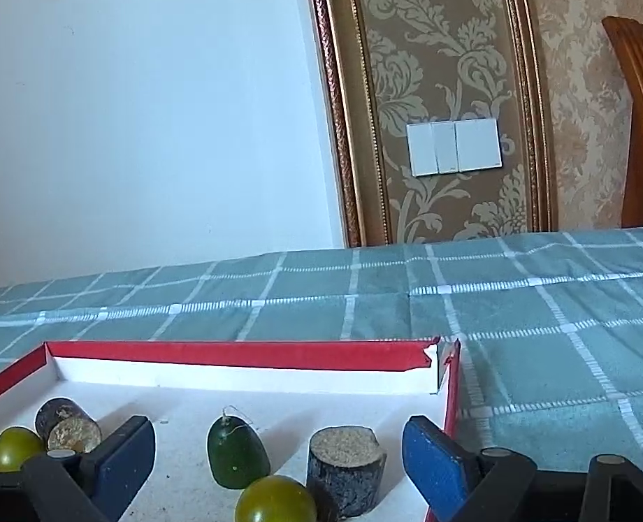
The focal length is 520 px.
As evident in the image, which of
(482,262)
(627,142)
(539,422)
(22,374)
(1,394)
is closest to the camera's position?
(539,422)

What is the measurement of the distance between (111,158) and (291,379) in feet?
2.25

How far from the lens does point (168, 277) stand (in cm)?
64.4

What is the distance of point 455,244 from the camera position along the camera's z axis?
0.61m

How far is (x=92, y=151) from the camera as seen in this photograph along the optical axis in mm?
852

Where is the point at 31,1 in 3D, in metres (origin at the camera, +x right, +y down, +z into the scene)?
(-0.516, -0.489, 0.766)

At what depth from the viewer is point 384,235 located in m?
0.88

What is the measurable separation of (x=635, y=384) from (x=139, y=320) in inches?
17.58

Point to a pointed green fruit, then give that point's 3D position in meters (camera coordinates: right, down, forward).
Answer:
(236, 453), at (-0.041, 0.094, 0.241)

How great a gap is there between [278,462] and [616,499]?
21.2cm

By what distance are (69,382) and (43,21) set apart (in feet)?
2.40

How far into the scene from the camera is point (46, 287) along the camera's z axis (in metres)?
0.68

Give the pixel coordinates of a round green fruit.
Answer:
[275, 511]

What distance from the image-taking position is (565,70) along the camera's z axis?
92.5 cm

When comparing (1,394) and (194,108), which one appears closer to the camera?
(1,394)

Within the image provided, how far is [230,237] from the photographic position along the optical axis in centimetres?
92.6

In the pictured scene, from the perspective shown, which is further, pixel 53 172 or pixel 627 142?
pixel 627 142

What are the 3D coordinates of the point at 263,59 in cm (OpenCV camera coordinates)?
(-9.5, -35.4, 86.3)

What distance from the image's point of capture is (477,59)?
33.12 inches
